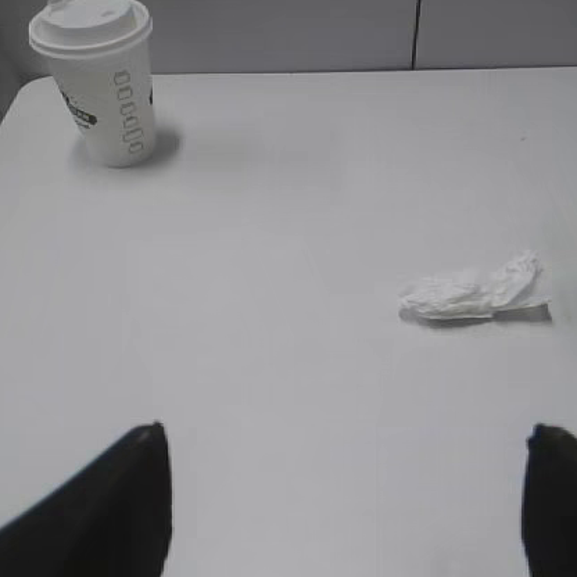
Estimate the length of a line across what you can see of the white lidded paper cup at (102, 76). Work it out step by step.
Actual size: about 7.6 cm
Edge pixels: (62, 99), (148, 51)
Apparent size = sqrt((148 - 62)^2 + (99 - 51)^2) = 98 px
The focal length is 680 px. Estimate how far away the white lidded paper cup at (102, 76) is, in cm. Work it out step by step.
Distance from the camera = focal length * actual size / apparent size = 680 * 7.6 / 98 = 52.7 cm
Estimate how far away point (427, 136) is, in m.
0.617
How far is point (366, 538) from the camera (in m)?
0.353
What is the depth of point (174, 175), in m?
0.571
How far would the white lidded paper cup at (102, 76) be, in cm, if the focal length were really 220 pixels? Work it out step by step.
Distance from the camera = focal length * actual size / apparent size = 220 * 7.6 / 98 = 17.1 cm
